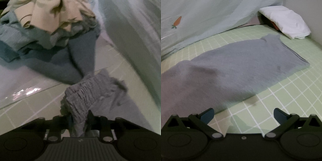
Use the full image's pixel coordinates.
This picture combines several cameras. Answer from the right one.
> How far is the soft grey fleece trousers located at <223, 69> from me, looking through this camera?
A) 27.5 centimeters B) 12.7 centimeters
A) 27.5 centimeters
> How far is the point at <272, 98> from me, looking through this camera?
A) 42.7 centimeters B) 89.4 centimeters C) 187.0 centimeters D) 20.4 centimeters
D) 20.4 centimeters
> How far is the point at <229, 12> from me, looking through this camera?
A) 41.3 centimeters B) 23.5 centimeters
A) 41.3 centimeters
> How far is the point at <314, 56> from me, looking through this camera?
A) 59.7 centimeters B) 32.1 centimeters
B) 32.1 centimeters
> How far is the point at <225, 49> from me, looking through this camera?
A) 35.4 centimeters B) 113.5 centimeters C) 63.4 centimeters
A) 35.4 centimeters
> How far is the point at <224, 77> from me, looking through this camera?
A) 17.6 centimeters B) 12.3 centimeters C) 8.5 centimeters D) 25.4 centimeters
D) 25.4 centimeters
